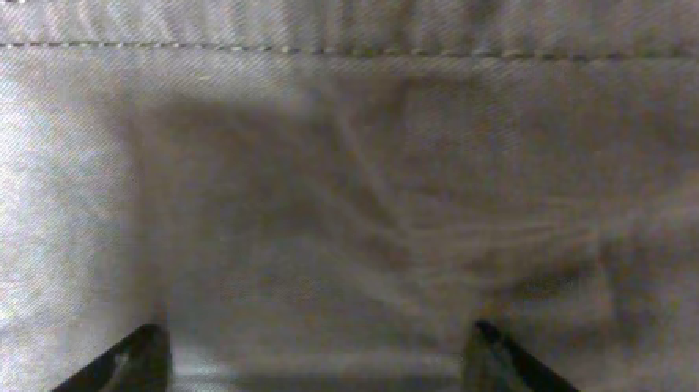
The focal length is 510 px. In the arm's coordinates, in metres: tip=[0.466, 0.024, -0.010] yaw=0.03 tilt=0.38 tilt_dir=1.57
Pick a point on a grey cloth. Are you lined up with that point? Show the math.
Grey cloth: pixel (306, 129)
Spot straight below the gripper: (315, 368)
Error right in the picture ~ -0.002 m
Error up in the picture ~ 0.043 m
Picture right, in the arm's axes = (cos(yaw), sin(yaw)) = (cos(0.03), sin(0.03)) = (1.000, 0.030)
Picture up, in the arm's axes = (-sin(yaw), cos(yaw)) = (-0.030, 1.000)
Move = error right * picture right + error up * picture up = -0.002 * (1.000, 0.030) + 0.043 * (-0.030, 1.000) = (-0.003, 0.043) m
New position = tip + move = (0.466, 0.024) + (-0.003, 0.043) = (0.463, 0.067) m
Distance to move = sqrt((-0.003)**2 + 0.043**2) = 0.043 m
Lined up (within 0.02 m)? 0.043 >= 0.02, so no
